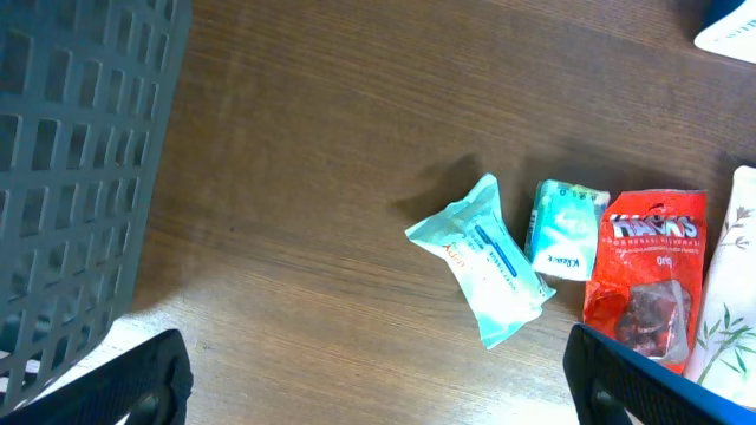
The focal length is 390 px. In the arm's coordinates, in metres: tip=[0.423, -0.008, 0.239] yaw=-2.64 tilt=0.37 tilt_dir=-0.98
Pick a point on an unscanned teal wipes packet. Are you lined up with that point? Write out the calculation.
Unscanned teal wipes packet: pixel (463, 234)
Where the gripper would land: (387, 226)
Offset right in the picture ≈ 0.060 m
Offset up in the picture ≈ 0.000 m
Picture right, in the arm's axes = (cos(yaw), sin(yaw)) = (cos(-2.64), sin(-2.64)) = (-0.877, -0.481)
Picture up, in the arm's axes = (-sin(yaw), cos(yaw)) = (0.481, -0.877)
Move = offset right · picture right + offset up · picture up = 0.060 · (-0.877, -0.481) + 0.000 · (0.481, -0.877) = (-0.053, -0.029) m
New position = tip + move = (0.423, -0.008) + (-0.053, -0.029) = (0.370, -0.037) m
Length of the move = √((-0.053)² + (-0.029)²) = 0.060 m
Lined up (within 0.02 m)? 0.060 ≥ 0.02, so no
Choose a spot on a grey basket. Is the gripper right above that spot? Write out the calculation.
Grey basket: pixel (92, 51)
Where the gripper would land: (387, 226)
Offset right in the picture ≈ -0.169 m
Offset up in the picture ≈ 0.114 m
Picture right, in the arm's axes = (cos(yaw), sin(yaw)) = (cos(-2.64), sin(-2.64)) = (-0.877, -0.481)
Picture up, in the arm's axes = (-sin(yaw), cos(yaw)) = (0.481, -0.877)
Move = offset right · picture right + offset up · picture up = -0.169 · (-0.877, -0.481) + 0.114 · (0.481, -0.877) = (0.203, -0.019) m
New position = tip + move = (0.423, -0.008) + (0.203, -0.019) = (0.626, -0.027) m
Length of the move = √(0.203² + (-0.019)²) = 0.204 m
Lined up (within 0.02 m)? 0.204 ≥ 0.02, so no
